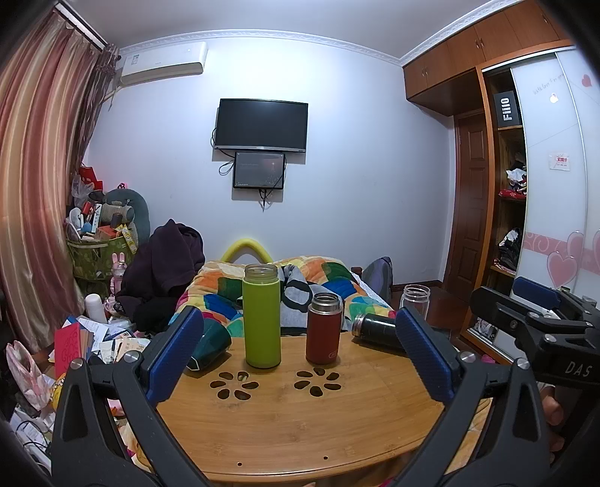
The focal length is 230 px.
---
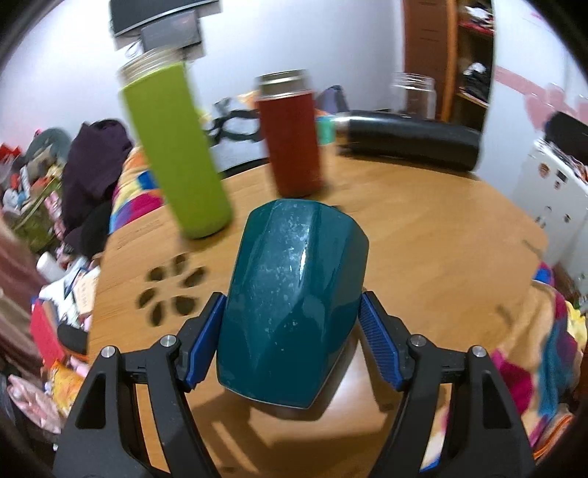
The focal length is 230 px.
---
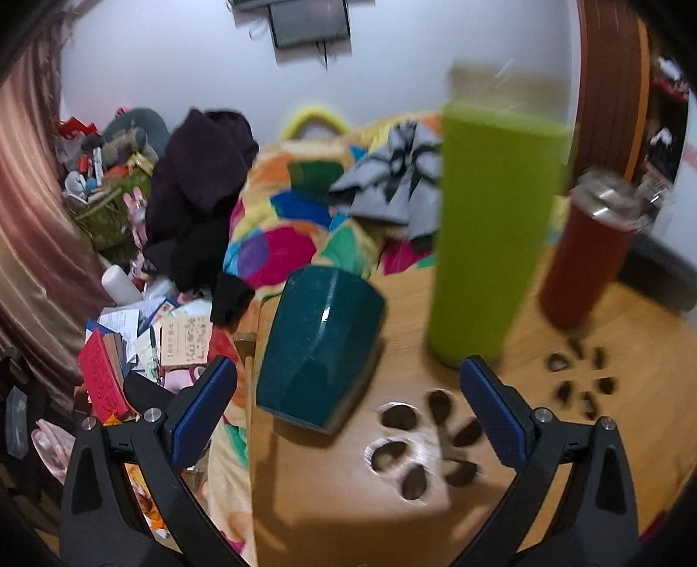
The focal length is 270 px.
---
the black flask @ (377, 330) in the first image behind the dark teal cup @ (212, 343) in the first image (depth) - 3.1 inches
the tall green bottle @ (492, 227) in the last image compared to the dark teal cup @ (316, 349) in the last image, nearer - the tall green bottle
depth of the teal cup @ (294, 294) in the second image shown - 3.2 inches
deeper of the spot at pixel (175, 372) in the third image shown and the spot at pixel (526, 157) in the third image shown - the spot at pixel (175, 372) in the third image shown
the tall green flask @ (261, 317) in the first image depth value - 13.8 inches
